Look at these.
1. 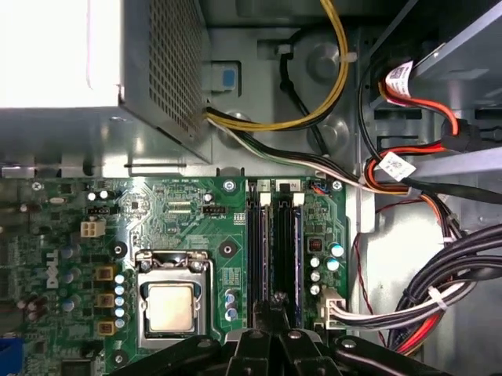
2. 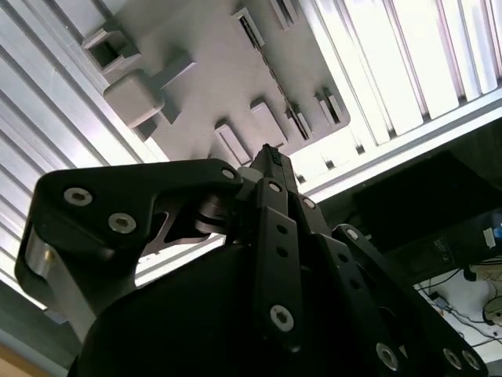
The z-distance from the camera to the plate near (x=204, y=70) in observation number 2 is 32 centimeters.
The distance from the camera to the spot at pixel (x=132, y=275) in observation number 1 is 21 centimeters.
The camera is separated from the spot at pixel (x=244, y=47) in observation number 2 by 31 centimeters.
